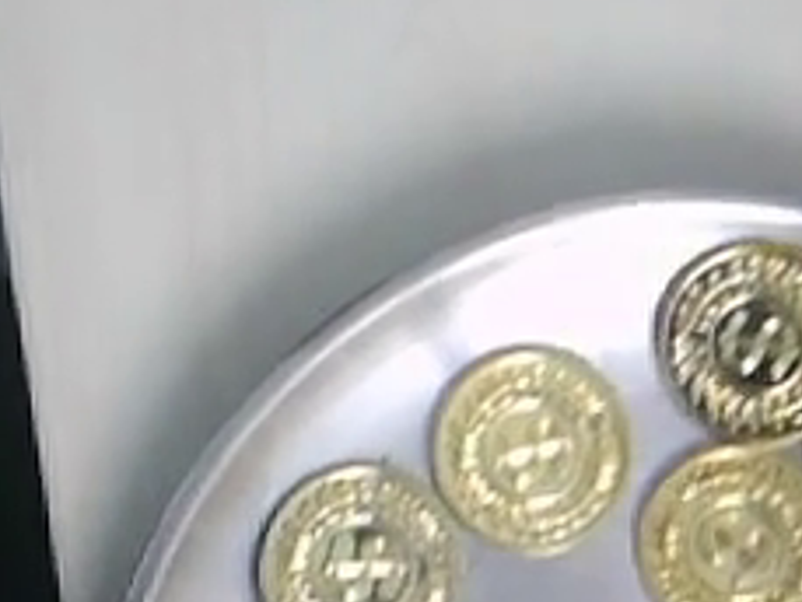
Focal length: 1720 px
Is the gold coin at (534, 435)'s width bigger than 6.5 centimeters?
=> nope
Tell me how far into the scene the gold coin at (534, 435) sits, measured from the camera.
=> 298 millimeters
